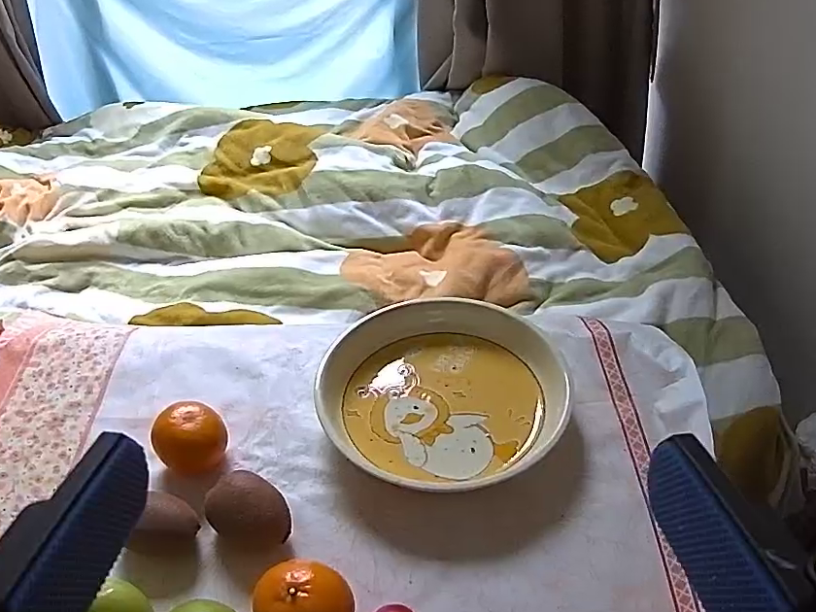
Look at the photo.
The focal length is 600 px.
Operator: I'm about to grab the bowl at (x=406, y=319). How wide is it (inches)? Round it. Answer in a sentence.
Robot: To fit around the bowl at (x=406, y=319), the fingers should spread 8 in.
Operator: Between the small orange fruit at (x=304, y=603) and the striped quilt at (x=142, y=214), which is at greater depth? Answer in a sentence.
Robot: Between the small orange fruit at (x=304, y=603) and the striped quilt at (x=142, y=214), the more distant from the lens is the striped quilt.
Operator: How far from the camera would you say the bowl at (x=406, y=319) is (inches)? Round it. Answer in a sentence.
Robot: The z-distance from the camera to the bowl at (x=406, y=319) is 20 in.
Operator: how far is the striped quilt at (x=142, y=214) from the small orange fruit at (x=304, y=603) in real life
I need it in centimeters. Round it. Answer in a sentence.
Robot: The distance separating the small orange fruit at (x=304, y=603) and the striped quilt at (x=142, y=214) is roughly 89 cm.
